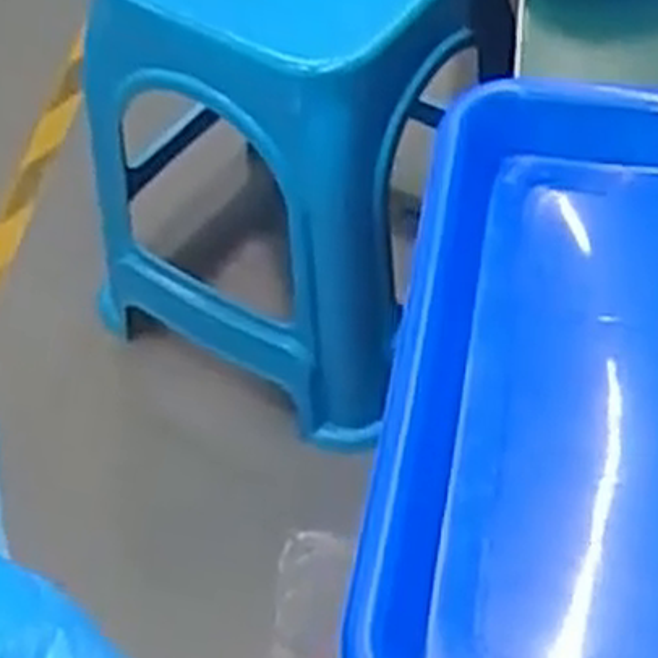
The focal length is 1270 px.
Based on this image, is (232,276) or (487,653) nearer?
(487,653)

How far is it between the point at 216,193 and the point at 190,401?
32.1 cm

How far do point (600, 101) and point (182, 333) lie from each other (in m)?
0.924

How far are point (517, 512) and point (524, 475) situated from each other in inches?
0.49

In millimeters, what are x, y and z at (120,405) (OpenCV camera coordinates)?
(-213, 77, 1350)

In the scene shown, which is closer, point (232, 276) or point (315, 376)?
point (315, 376)

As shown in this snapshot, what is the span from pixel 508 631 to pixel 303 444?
3.058ft

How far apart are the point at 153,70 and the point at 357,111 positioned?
0.194 m

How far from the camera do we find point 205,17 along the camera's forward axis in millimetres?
1034

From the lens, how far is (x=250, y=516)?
1.237 m

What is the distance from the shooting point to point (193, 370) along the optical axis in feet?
4.456

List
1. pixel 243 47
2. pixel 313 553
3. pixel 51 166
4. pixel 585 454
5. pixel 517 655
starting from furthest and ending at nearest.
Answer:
pixel 51 166 → pixel 313 553 → pixel 243 47 → pixel 585 454 → pixel 517 655

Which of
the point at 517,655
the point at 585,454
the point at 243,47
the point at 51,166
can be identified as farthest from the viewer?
the point at 51,166

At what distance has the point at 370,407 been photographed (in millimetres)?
1268

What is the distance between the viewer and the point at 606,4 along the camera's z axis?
1.802 ft

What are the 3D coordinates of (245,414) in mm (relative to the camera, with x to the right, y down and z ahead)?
(-84, 85, 1320)

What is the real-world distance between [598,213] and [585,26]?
13.0 centimetres

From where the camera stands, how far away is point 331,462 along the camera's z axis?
126.6 centimetres

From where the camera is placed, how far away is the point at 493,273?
17.55 inches

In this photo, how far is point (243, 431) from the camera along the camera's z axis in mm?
1306

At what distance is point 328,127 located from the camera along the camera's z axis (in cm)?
103.1

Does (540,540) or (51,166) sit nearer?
(540,540)

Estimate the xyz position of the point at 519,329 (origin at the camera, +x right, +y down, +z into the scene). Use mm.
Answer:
(64, 0, 426)
